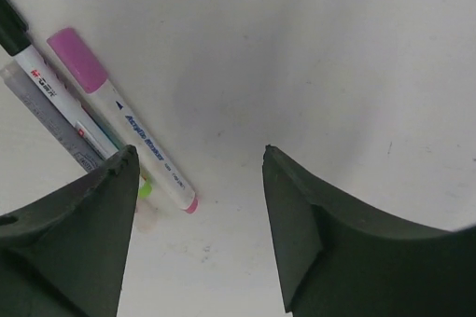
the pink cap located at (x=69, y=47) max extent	3cm
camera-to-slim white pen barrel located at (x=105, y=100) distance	18cm
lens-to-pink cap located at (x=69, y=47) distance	17cm
